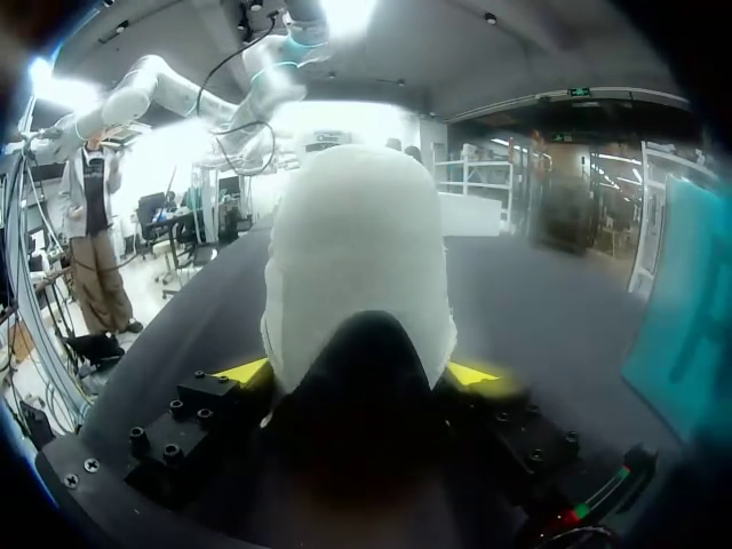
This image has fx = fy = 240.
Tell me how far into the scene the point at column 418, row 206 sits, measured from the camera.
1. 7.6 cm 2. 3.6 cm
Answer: 1
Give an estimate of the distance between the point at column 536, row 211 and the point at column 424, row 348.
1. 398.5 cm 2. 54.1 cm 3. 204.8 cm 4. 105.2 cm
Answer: 1
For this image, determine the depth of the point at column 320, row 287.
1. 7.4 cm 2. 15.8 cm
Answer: 1
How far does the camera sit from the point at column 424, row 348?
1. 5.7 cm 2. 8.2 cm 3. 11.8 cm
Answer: 2
